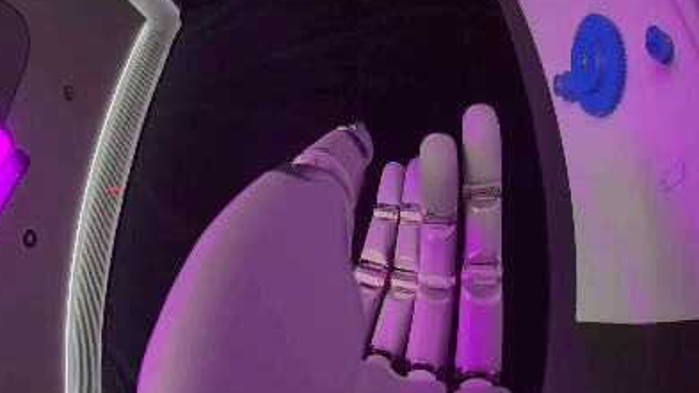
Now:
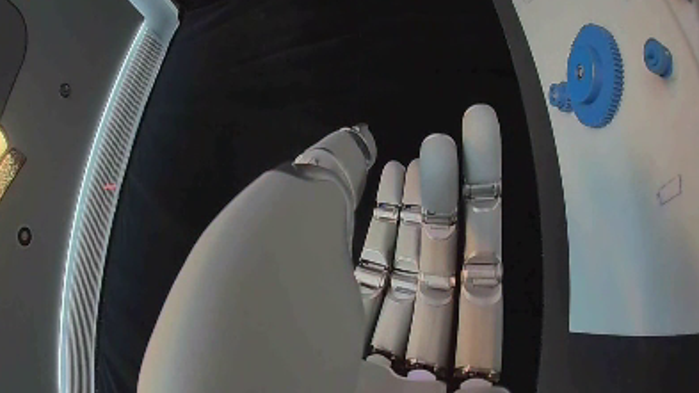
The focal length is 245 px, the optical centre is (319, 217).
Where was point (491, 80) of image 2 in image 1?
[495, 73]
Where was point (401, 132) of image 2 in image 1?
[403, 130]
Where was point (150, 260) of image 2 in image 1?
[155, 260]
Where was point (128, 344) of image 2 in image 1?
[134, 344]
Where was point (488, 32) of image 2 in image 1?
[490, 26]
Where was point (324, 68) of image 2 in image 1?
[327, 65]
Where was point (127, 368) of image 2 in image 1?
[133, 369]
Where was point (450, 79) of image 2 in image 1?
[453, 73]
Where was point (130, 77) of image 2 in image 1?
[133, 79]
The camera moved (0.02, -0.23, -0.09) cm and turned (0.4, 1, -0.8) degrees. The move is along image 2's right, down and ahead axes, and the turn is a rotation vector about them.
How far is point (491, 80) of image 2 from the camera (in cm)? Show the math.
Match in image 1: (495, 73)
Lens distortion: too large to triangulate
Depth by eye ≈ 62.6 cm
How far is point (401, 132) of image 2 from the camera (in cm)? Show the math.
Match in image 1: (403, 130)
Lens distortion: too large to triangulate
Depth by eye ≈ 69.2 cm
